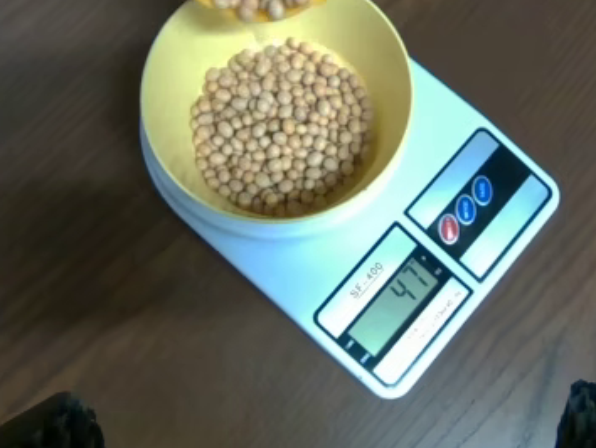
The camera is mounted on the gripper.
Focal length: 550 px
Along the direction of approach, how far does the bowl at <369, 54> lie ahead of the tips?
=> roughly 0.207 m
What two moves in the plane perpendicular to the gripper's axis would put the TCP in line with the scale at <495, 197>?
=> 0.090 m to the right, 0.043 m down
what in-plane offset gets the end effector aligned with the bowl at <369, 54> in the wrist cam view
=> 0.018 m to the right, 0.032 m up
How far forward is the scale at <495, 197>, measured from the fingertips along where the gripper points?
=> roughly 0.207 m
